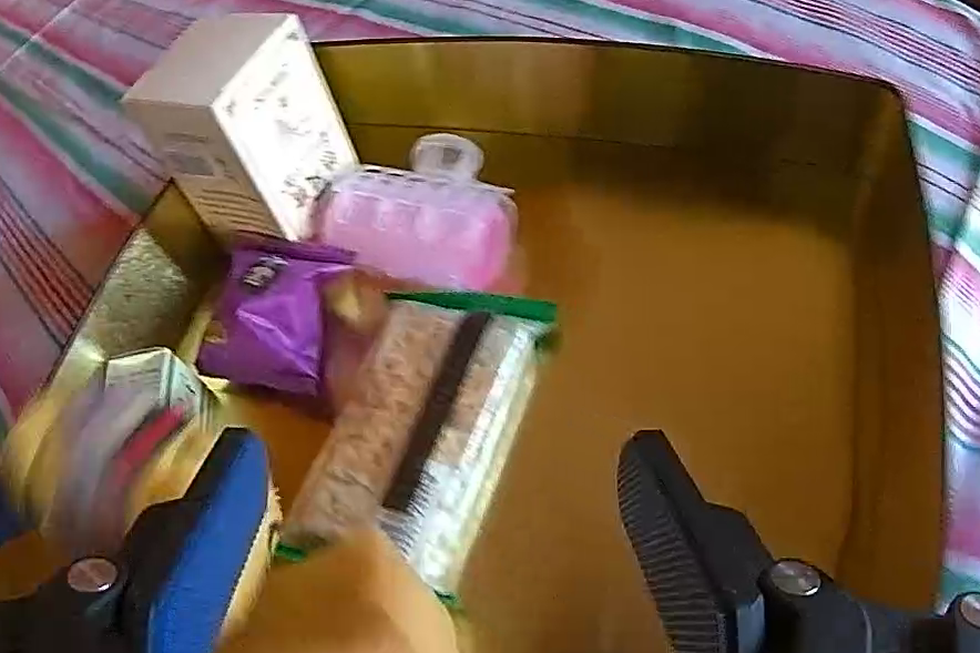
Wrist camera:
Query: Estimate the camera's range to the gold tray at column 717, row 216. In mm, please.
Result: 253 mm.
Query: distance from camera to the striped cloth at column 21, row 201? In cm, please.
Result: 38 cm.
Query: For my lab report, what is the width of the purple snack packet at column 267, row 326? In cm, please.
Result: 4 cm.
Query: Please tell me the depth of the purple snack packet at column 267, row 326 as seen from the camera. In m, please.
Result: 0.23 m.
